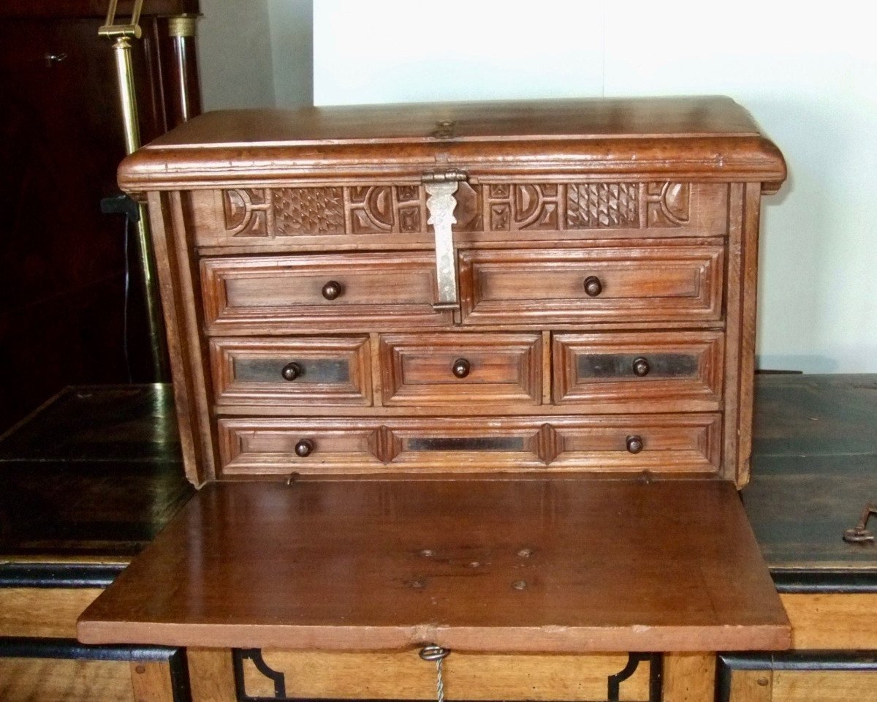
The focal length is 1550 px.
[request] How far is the black electrical cord at (126, 300) away from the carved wooden panel at (471, 211)? No need to be exact.
[reply] 0.7 metres
[request] How far is the wooden travel cabinet at (457, 382) away from the cabinet top lid at (461, 144)? No need to be exact.
[reply] 0.2 metres
[request] The wooden travel cabinet is how far from the camera? No need to be exact.
[reply] 1.4 metres
[request] Tell me which of the carved wooden panel at (471, 211) and the metal rod at (142, 223) is more distant from the lens.
[reply] the metal rod
[request] distance from camera to the cabinet top lid? No need to be exact.
[reply] 1.3 metres
